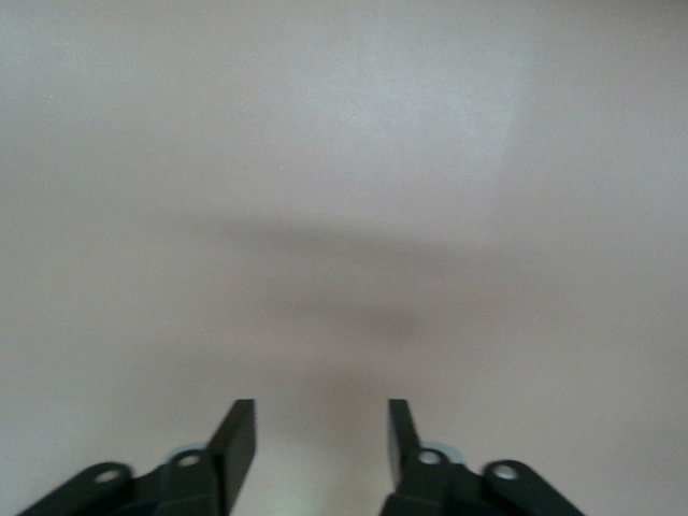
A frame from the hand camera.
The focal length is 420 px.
Q1. In terms of distance to the camera, which is greater: pixel (x=492, y=350) or pixel (x=634, y=34)?
A1. pixel (x=492, y=350)

Q2. the depth at pixel (x=238, y=384), in inches?
A2. 23 inches

Q3. please estimate depth for pixel (x=645, y=475)
Measure in inches.
A3. 23 inches

Q4. How far does the camera sit from pixel (x=560, y=455), in inches?
A4. 23 inches

Q5. how far away is pixel (x=584, y=68) from pixel (x=645, y=475)
Measure in inches.
A5. 22 inches

Q6. what depth is pixel (x=584, y=68) at
Measure in inches.
A6. 18 inches

Q7. Quick check: how far is pixel (x=238, y=384) from pixel (x=634, y=34), in inches?
A7. 25 inches

Q8. At what distance from the camera does pixel (x=407, y=292) appear, in inches?
A8. 22 inches

